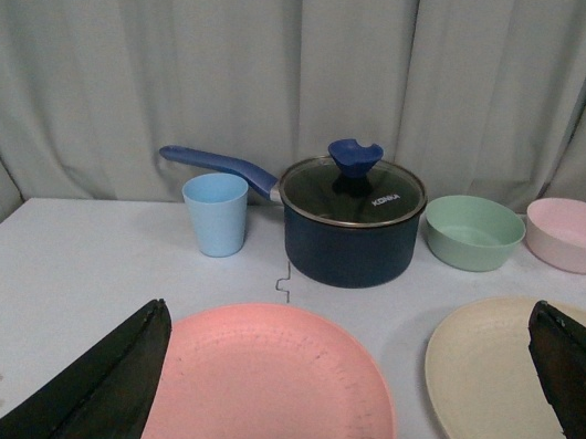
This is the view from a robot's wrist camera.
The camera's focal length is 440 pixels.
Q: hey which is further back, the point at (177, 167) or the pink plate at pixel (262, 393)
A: The point at (177, 167) is further.
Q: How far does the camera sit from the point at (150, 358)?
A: About 3.6 inches from the camera.
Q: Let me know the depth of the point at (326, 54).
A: Maybe 19.5 inches.
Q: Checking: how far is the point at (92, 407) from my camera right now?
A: It's about 2.8 inches away.
